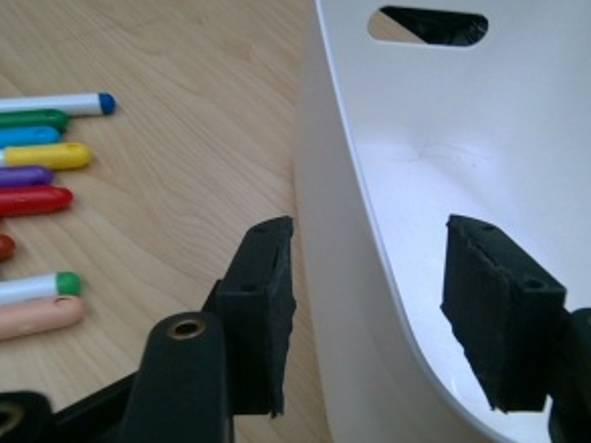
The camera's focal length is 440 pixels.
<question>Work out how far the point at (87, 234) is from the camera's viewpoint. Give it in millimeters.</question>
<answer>About 278 millimeters.</answer>
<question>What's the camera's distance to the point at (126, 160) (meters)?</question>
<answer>The point at (126, 160) sits about 0.314 meters away.</answer>
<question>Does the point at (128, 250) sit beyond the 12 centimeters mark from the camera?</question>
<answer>yes</answer>
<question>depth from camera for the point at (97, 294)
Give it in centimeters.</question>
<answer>The camera is 25.5 centimeters from the point at (97, 294).</answer>
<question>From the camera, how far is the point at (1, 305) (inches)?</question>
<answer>Depth: 9.1 inches.</answer>
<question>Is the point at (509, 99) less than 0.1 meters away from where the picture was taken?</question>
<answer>no</answer>
